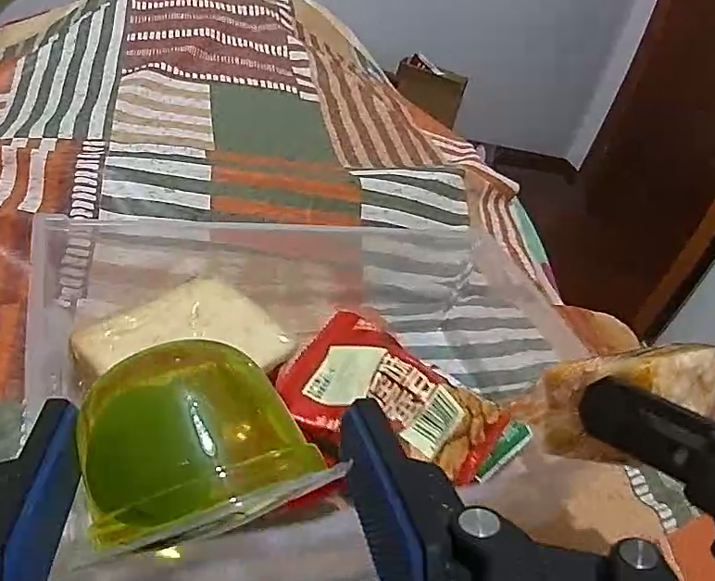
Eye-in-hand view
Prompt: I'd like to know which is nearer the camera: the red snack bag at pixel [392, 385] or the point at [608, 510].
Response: the red snack bag at pixel [392, 385]

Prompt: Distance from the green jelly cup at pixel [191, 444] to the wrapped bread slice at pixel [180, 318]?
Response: about 127 mm

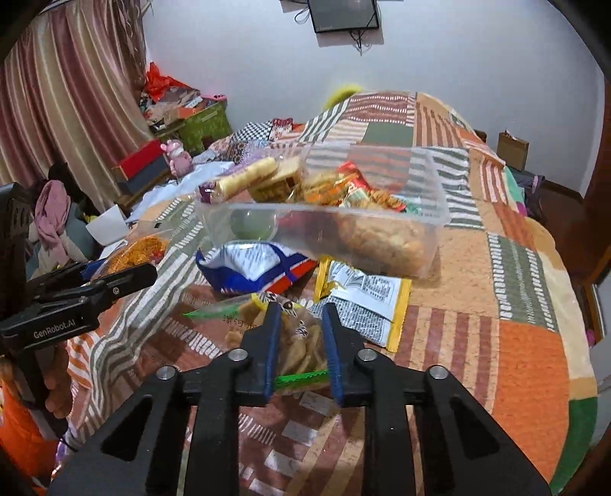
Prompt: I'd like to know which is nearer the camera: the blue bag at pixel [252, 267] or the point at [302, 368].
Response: the point at [302, 368]

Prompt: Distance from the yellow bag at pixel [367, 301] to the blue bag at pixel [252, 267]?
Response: about 95 mm

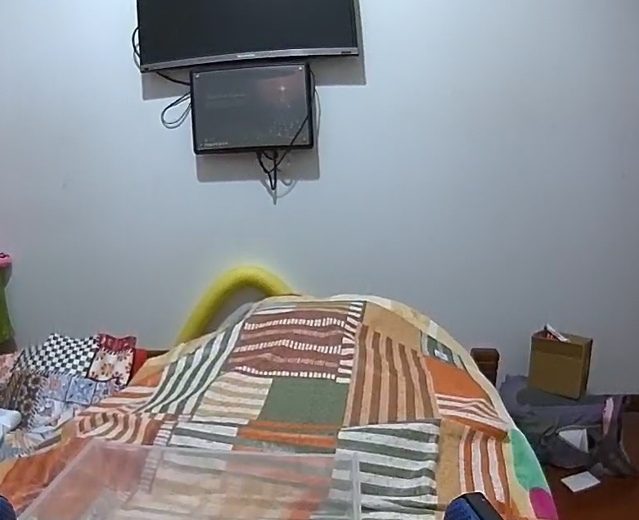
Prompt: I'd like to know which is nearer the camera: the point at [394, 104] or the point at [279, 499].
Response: the point at [279, 499]

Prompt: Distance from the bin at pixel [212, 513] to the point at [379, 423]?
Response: about 252 mm

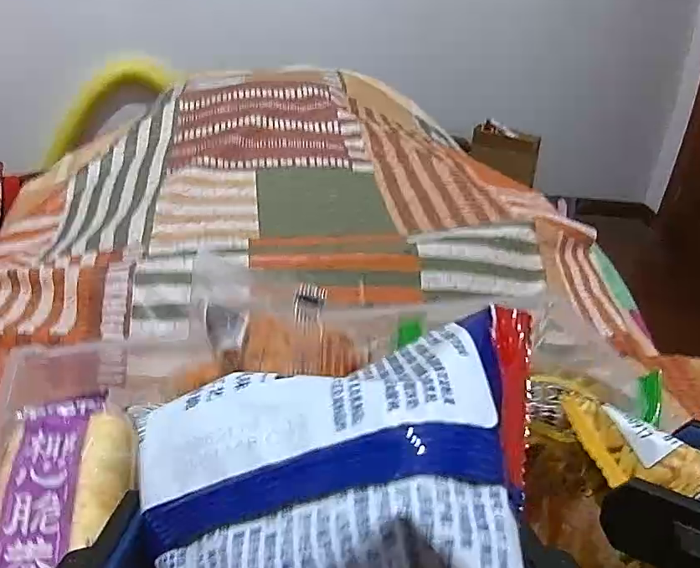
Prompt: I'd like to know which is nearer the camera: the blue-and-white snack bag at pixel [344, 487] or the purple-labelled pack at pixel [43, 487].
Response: the blue-and-white snack bag

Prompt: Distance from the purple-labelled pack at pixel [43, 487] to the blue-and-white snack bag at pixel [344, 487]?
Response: about 89 mm

